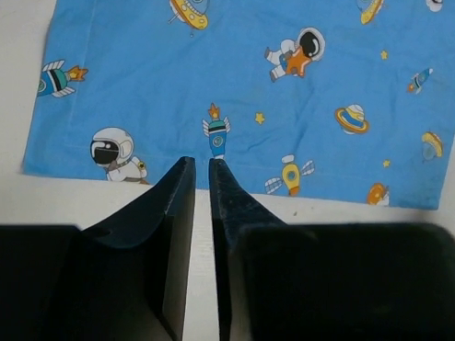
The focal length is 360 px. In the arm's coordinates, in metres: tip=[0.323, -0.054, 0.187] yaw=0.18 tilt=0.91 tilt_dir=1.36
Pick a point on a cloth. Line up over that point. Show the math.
Cloth: pixel (288, 39)
Where the gripper would land: (116, 131)
Error right in the picture ≈ 0.177 m
Error up in the picture ≈ 0.088 m
Picture right, in the arm's axes = (cos(yaw), sin(yaw)) = (cos(0.18), sin(0.18)) = (0.984, 0.179)
Picture up, in the arm's axes = (-sin(yaw), cos(yaw)) = (-0.179, 0.984)
Move = error right × picture right + error up × picture up = 0.177 × (0.984, 0.179) + 0.088 × (-0.179, 0.984) = (0.158, 0.118) m
Target = tip + move = (0.323, -0.054) + (0.158, 0.118) = (0.481, 0.064) m
Distance to move = √(0.158² + 0.118²) = 0.197 m
Lined up already (within 0.02 m)? 0.197 ≥ 0.02, so no
